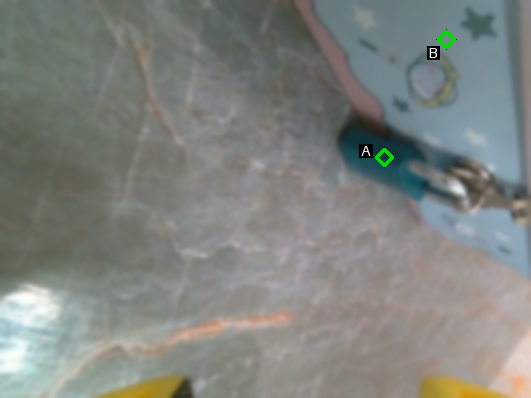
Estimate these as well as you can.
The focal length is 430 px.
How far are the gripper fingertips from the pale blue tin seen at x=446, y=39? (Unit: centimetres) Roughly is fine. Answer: It measures 8 centimetres.
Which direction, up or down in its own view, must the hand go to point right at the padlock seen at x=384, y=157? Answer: Up, in the image.
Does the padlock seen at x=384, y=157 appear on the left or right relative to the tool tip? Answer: Right, as far as I can tell.
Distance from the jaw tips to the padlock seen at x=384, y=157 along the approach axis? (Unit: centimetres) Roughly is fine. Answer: Around 6 centimetres to go.
